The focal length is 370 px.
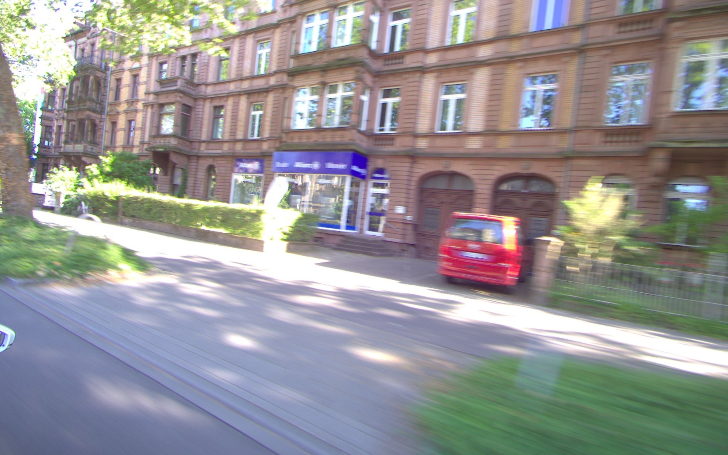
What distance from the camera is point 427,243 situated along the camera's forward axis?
681 inches

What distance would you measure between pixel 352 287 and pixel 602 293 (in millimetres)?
5788

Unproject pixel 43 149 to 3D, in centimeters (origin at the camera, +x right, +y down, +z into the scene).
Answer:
(-3238, -851, 3756)

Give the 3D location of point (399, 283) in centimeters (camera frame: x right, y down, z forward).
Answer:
(88, 114, 974)

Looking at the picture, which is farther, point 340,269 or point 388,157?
point 388,157

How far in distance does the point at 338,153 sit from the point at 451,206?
5.66 m

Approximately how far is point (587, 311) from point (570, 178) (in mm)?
7191

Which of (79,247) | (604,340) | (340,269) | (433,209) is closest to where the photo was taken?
(604,340)

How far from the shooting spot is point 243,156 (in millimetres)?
22964

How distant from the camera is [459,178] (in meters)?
16.7

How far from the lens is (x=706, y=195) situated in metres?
11.9

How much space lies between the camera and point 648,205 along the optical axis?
1245 cm

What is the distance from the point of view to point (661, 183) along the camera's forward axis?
38.8 feet

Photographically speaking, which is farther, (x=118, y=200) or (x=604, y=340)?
(x=118, y=200)

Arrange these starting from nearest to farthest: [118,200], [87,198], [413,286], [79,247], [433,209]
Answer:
[79,247] → [413,286] → [433,209] → [118,200] → [87,198]

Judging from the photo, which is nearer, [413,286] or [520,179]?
[413,286]

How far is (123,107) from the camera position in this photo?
30532 millimetres

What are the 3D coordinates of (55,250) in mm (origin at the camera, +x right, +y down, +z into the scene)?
(-5430, 213, 6548)

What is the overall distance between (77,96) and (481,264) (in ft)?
139

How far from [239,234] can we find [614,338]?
39.3 ft

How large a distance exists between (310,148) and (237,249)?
702cm

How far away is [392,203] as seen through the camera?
1739 centimetres

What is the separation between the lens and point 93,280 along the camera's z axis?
6351 mm
